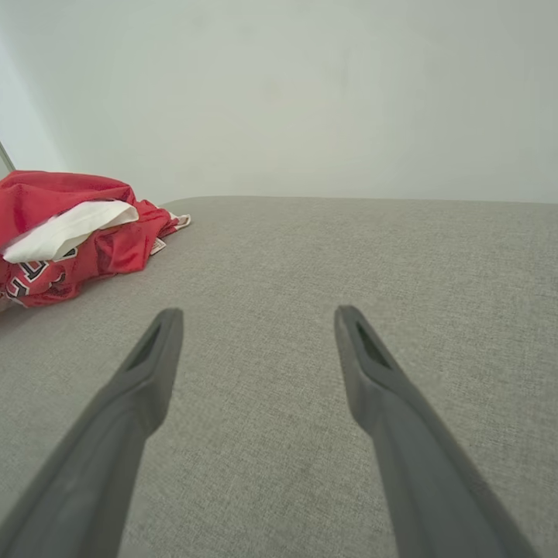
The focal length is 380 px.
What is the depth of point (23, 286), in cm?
35.7
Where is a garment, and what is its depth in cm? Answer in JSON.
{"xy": [47, 239], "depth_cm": 34.0}
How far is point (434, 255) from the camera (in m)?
0.294
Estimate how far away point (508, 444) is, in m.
0.169
